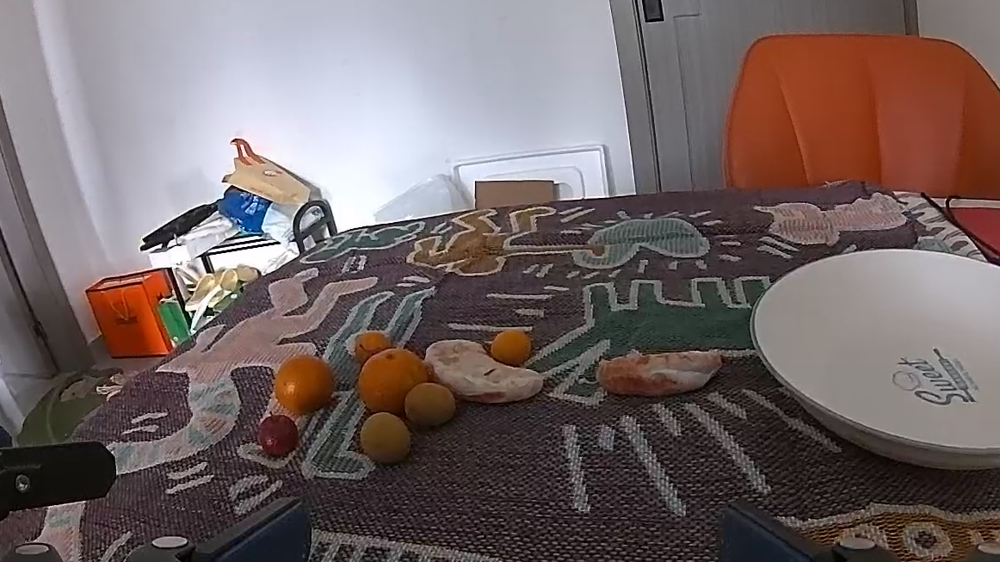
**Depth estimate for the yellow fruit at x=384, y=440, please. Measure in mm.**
Somewhere near 334 mm.

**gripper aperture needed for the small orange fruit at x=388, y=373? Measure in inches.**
About 1.6 in.

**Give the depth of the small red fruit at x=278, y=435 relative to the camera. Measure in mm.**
Maybe 357 mm.

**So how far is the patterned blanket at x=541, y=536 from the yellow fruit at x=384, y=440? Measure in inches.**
Looks like 4.2 in.

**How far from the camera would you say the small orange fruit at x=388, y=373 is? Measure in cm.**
About 36.8 cm.

